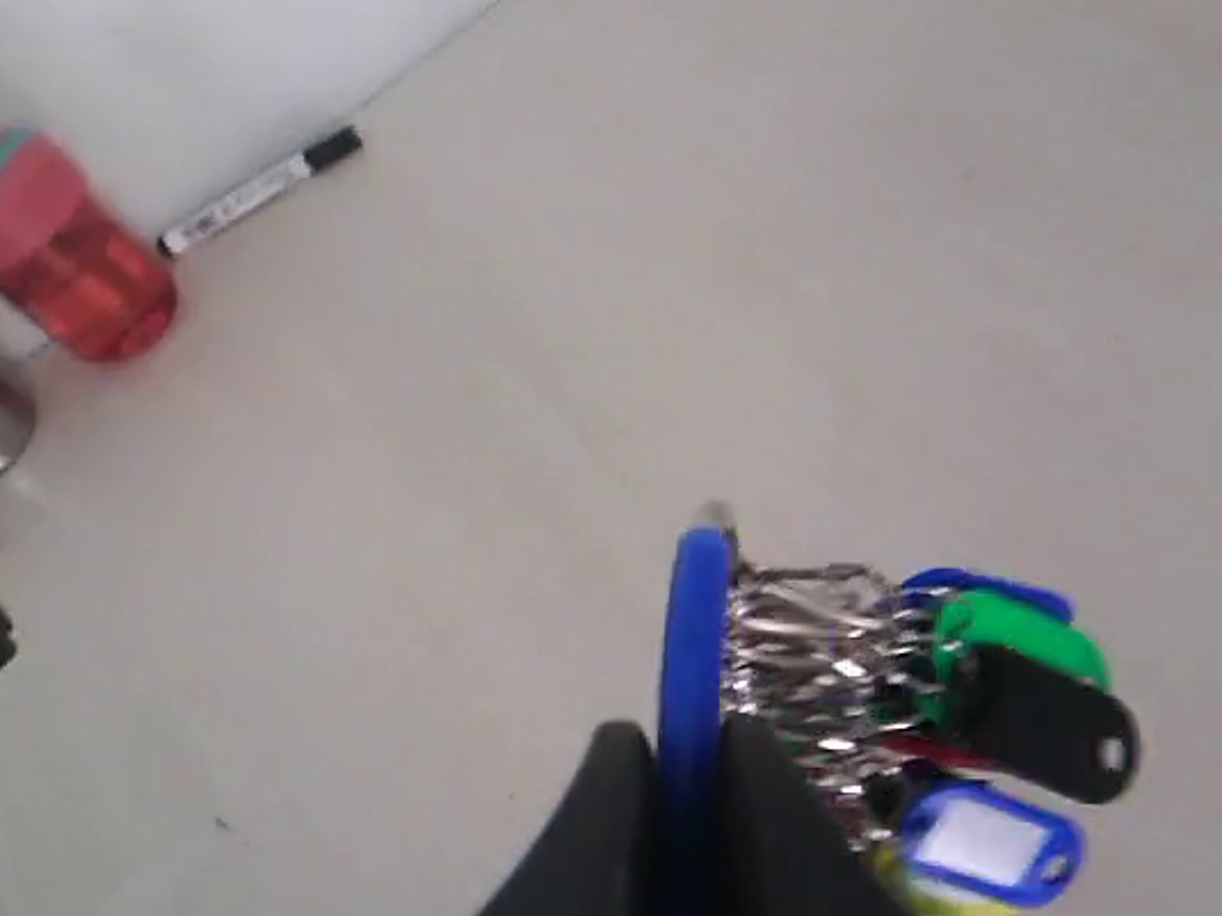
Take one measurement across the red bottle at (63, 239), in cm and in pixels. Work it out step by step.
Real size: about 6.9 cm
Edges: (8, 295), (100, 203)
Size in the image = sqrt((100 - 8)^2 + (295 - 203)^2) = 130 px
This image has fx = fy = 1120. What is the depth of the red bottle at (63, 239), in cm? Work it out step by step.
Distance = focal length * real size / size in the image = 1120 * 6.9 / 130 = 59.4 cm
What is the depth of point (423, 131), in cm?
69.3
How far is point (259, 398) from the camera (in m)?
0.588
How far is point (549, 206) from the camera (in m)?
0.602
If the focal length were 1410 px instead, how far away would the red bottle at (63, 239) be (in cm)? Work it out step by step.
Distance = focal length * real size / size in the image = 1410 * 6.9 / 130 = 74.8 cm
